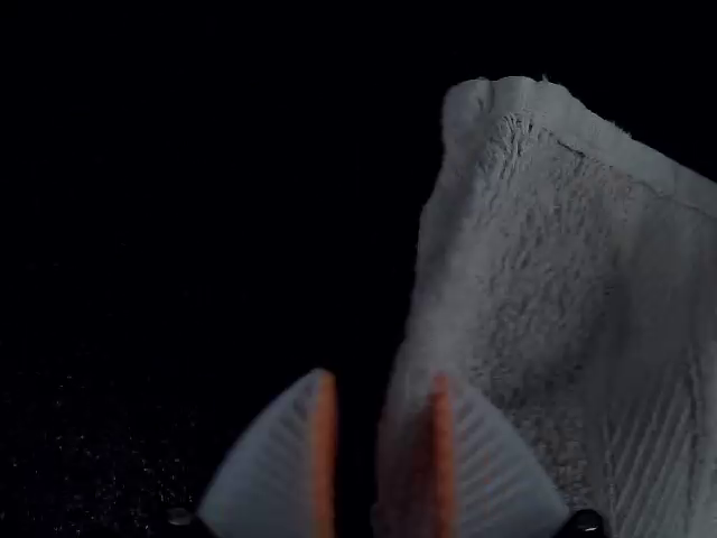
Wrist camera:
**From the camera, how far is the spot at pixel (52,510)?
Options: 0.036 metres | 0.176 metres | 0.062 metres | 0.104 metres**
0.104 metres

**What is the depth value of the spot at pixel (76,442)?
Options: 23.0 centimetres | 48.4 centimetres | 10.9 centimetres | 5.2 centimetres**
10.9 centimetres

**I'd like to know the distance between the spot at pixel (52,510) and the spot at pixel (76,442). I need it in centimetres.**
1.8 centimetres

